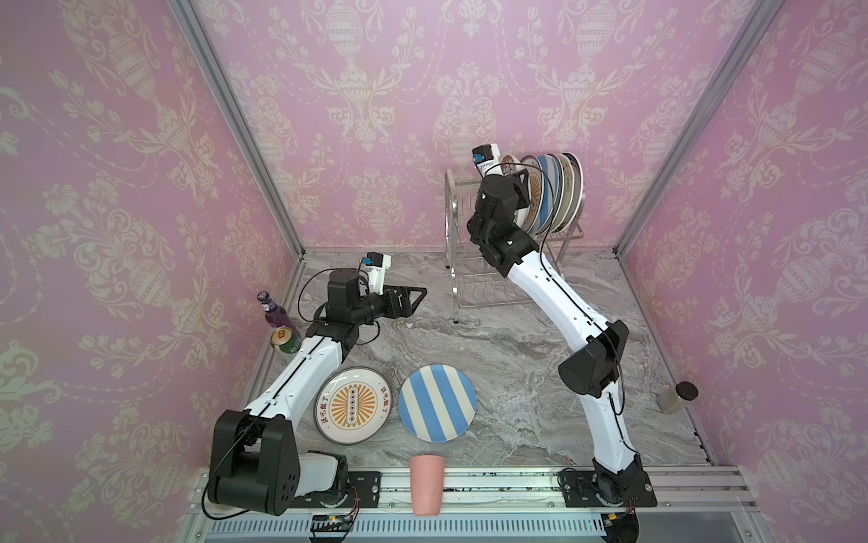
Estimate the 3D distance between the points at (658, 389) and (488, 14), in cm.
101.0
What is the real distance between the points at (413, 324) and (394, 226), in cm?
37.2
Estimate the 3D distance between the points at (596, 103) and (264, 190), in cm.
97.7
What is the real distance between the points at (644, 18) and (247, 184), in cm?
106.6
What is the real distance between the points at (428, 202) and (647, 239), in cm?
74.2
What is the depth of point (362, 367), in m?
0.941
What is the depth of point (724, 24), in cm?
73.4
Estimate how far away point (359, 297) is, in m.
0.684
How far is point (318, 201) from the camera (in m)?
1.114
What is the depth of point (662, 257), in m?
1.055
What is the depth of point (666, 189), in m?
1.032
